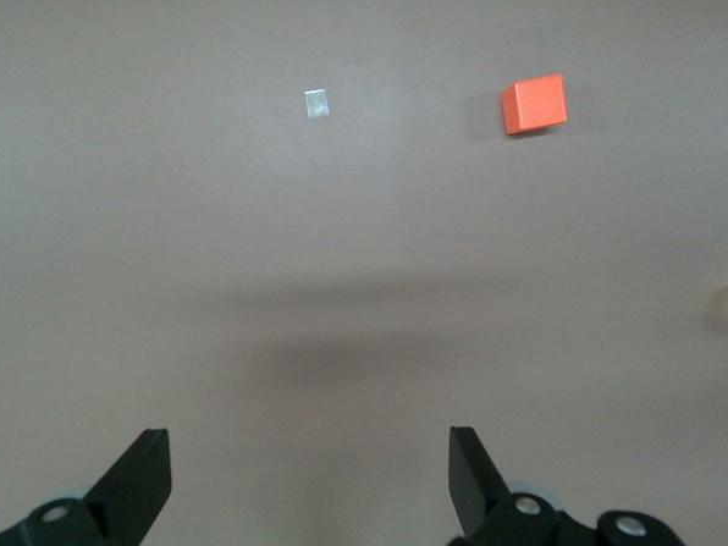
The forward distance from the fingertips along the gripper's pointing direction to the orange block is 0.344 m.
Relative to where the gripper currently aims, the orange block lies 0.211 m right and 0.194 m up.
